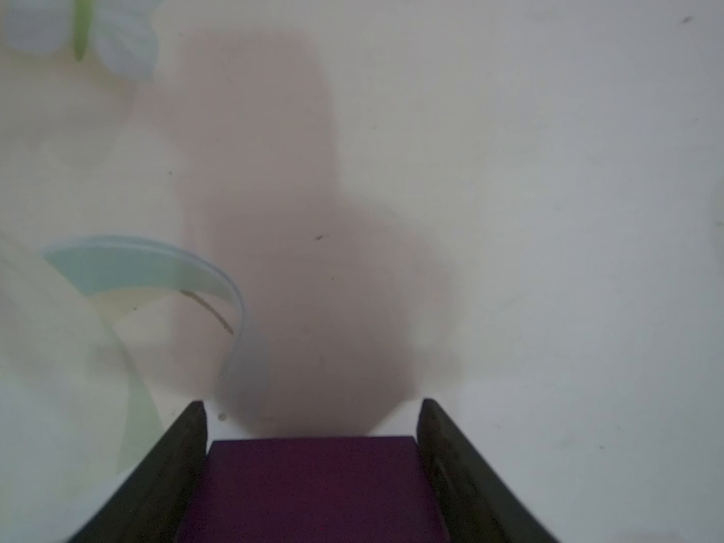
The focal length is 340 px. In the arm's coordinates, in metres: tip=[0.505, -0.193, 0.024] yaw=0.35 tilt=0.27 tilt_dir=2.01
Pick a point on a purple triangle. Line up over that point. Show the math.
Purple triangle: at (315, 487)
Spot straight below the gripper: (317, 394)
Offset right in the picture ≈ 0.000 m
Offset up in the picture ≈ -0.008 m
Picture right, in the arm's axes = (cos(yaw), sin(yaw)) = (cos(0.35), sin(0.35)) = (0.939, 0.343)
Picture up, in the arm's axes = (-sin(yaw), cos(yaw)) = (-0.343, 0.939)
Move = offset right * picture right + offset up * picture up = 0.000 * (0.939, 0.343) + (-0.008) * (-0.343, 0.939) = (0.003, -0.008) m
New position = tip + move = (0.505, -0.193) + (0.003, -0.008) = (0.508, -0.201) m
Distance to move = sqrt(0.003^2 + (-0.008)^2) = 0.009 m
Already lined up (within 0.02 m)? 0.009 < 0.02, so yes
